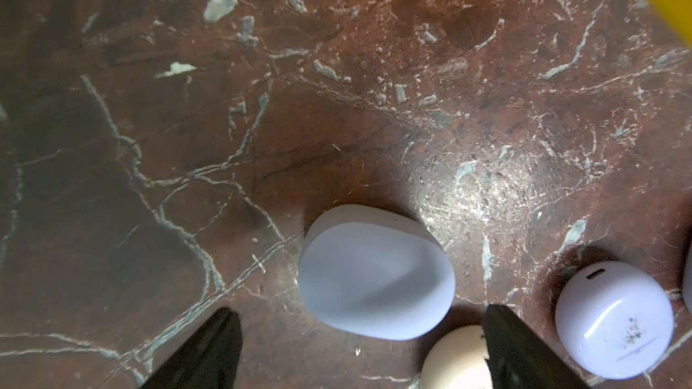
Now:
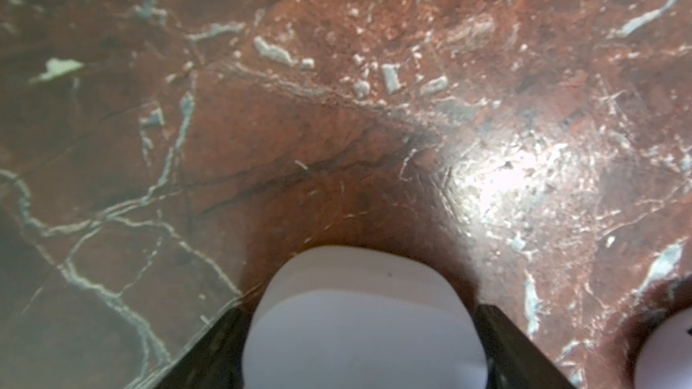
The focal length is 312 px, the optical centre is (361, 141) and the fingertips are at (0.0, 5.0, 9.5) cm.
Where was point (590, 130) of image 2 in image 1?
[526, 137]
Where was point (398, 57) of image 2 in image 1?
[405, 80]
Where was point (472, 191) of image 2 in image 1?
[449, 173]
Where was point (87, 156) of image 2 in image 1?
[188, 130]
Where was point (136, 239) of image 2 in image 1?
[213, 194]
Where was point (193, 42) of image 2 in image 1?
[273, 60]
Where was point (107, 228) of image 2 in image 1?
[193, 184]
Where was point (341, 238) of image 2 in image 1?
[358, 201]
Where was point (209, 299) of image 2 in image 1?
[260, 242]
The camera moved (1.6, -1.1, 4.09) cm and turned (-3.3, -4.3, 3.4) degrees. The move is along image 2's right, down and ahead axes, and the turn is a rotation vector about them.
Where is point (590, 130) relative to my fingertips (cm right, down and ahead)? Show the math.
Same point in image 1: (526, 137)
Lens distortion: small
With the camera's turn undone = (526, 137) rotated by (3.3, 4.3, -3.4) degrees = (557, 107)
Parallax in x = 557 - 590 = -33 px
Pixels from centre = 557 - 361 = 196 px
Depth = (focal length * move right - pixels from centre * move ahead) / parallax = (312 * 1.6 - 196 * 4.09) / (-33) = (499.2 - 801.64) / (-33) = -302.44 / (-33) = 9.2 cm
Right of the camera = (x - centre x) * depth / focal length = (590 - 361) * 9.2 / 312 = 6.8 cm
Down from the camera = (y - centre y) * depth / focal length = (130 - 141) * 9.2 / 312 = -0.3 cm
Offset = (right, down, depth) - fingertips = (6.8, -0.3, 9.2) - (0.0, 5.0, 9.5) = (6.8, -5.3, -0.3) cm
Would the fingertips close on that exact spot? no
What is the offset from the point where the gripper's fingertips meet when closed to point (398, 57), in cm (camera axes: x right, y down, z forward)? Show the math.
Same point in image 1: (405, 80)
Lens distortion: small
With the camera's turn undone = (405, 80) rotated by (3.3, 4.3, -3.4) degrees = (426, 57)
Parallax in x = 426 - 398 = 28 px
Pixels from centre = 426 - 361 = 65 px
Depth = (focal length * move right - pixels from centre * move ahead) / parallax = (312 * 1.6 - 65 * 4.09) / 28 = (499.2 - 265.85) / 28 = 233.35 / 28 = 8.3 cm
Right of the camera = (x - centre x) * depth / focal length = (398 - 361) * 8.3 / 312 = 1.0 cm
Down from the camera = (y - centre y) * depth / focal length = (57 - 141) * 8.3 / 312 = -2.2 cm
Offset = (right, down, depth) - fingertips = (1.0, -2.2, 8.3) - (0.0, 5.0, 9.5) = (1.0, -7.2, -1.2) cm
Would the fingertips close on that exact spot? no
